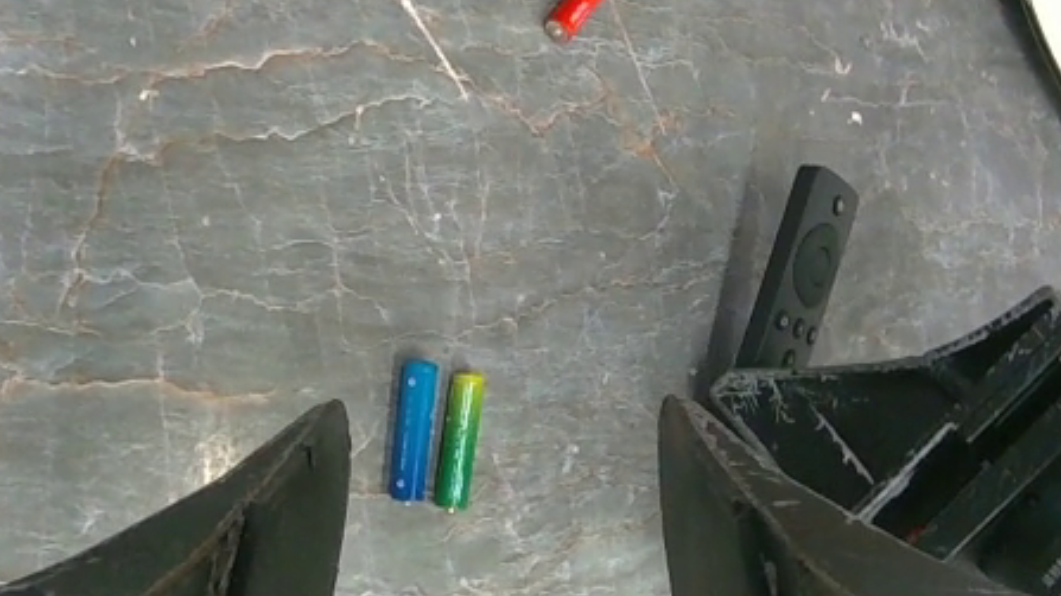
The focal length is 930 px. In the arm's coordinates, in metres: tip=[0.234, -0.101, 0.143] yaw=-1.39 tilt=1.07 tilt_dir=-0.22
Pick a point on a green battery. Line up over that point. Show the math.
Green battery: pixel (466, 390)
Spot straight below the gripper: (231, 409)
Gap right in the picture ~ 0.072 m
Gap up in the picture ~ 0.004 m
Picture right, in the arm's axes = (cos(yaw), sin(yaw)) = (cos(-1.39), sin(-1.39)) = (0.180, -0.984)
Picture up, in the arm's axes = (-sin(yaw), cos(yaw)) = (0.984, 0.180)
Move = gap right * picture right + gap up * picture up = 0.072 * (0.180, -0.984) + 0.004 * (0.984, 0.180) = (0.017, -0.070) m
New position = tip + move = (0.234, -0.101) + (0.017, -0.070) = (0.251, -0.171) m
Length of the move = sqrt(0.017**2 + (-0.070)**2) = 0.072 m
Lined up already (within 0.02 m)? 0.072 >= 0.02, so no
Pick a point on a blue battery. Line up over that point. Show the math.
Blue battery: pixel (418, 376)
Spot straight below the gripper: (231, 409)
Gap right in the picture ~ 0.055 m
Gap up in the picture ~ 0.009 m
Picture right, in the arm's axes = (cos(yaw), sin(yaw)) = (cos(-1.39), sin(-1.39)) = (0.180, -0.984)
Picture up, in the arm's axes = (-sin(yaw), cos(yaw)) = (0.984, 0.180)
Move = gap right * picture right + gap up * picture up = 0.055 * (0.180, -0.984) + 0.009 * (0.984, 0.180) = (0.019, -0.053) m
New position = tip + move = (0.234, -0.101) + (0.019, -0.053) = (0.253, -0.154) m
Length of the move = sqrt(0.019**2 + (-0.053)**2) = 0.056 m
Lined up already (within 0.02 m)? 0.056 >= 0.02, so no
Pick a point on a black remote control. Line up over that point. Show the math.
Black remote control: pixel (820, 210)
Spot straight below the gripper: (231, 409)
Gap right in the picture ~ 0.215 m
Gap up in the picture ~ 0.071 m
Picture right, in the arm's axes = (cos(yaw), sin(yaw)) = (cos(-1.39), sin(-1.39)) = (0.180, -0.984)
Picture up, in the arm's axes = (-sin(yaw), cos(yaw)) = (0.984, 0.180)
Move = gap right * picture right + gap up * picture up = 0.215 * (0.180, -0.984) + 0.071 * (0.984, 0.180) = (0.109, -0.199) m
New position = tip + move = (0.234, -0.101) + (0.109, -0.199) = (0.343, -0.300) m
Length of the move = sqrt(0.109**2 + (-0.199)**2) = 0.227 m
Lined up already (within 0.02 m)? 0.227 >= 0.02, so no
